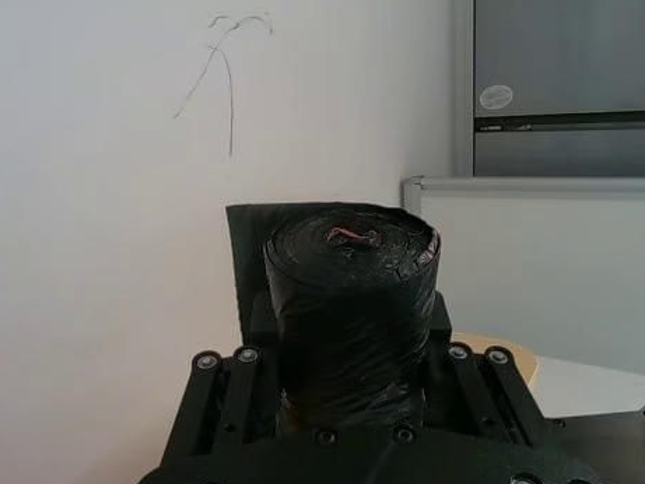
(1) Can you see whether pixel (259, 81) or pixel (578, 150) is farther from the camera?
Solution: pixel (578, 150)
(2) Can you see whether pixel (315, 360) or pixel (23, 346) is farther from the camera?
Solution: pixel (23, 346)
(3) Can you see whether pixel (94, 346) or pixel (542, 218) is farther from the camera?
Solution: pixel (542, 218)
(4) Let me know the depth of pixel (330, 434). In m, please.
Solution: 0.111
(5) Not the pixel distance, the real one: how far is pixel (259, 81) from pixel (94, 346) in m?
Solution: 0.331
